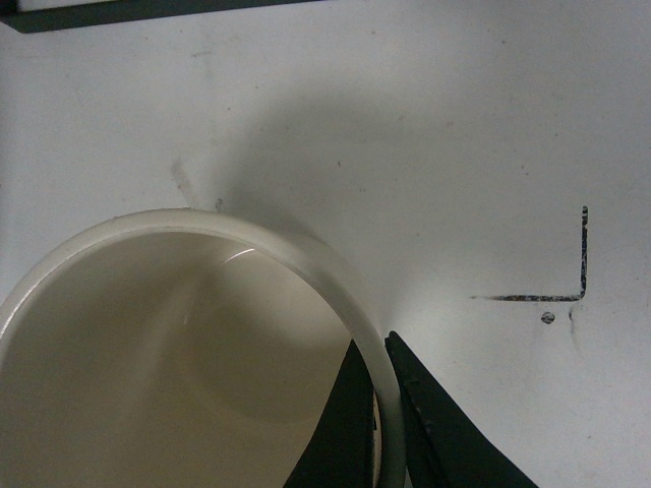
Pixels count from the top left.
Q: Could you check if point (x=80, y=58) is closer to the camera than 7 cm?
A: no
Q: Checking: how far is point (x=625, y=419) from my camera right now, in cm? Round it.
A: 15 cm
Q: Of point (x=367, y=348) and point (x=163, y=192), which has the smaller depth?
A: point (x=367, y=348)
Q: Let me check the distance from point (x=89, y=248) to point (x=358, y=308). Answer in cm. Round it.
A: 5 cm
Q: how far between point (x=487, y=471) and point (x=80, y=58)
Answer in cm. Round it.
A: 21 cm
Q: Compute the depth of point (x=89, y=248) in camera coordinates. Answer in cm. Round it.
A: 8 cm
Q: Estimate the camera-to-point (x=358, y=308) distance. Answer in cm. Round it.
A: 8 cm
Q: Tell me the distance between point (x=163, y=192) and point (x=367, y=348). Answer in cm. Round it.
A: 13 cm
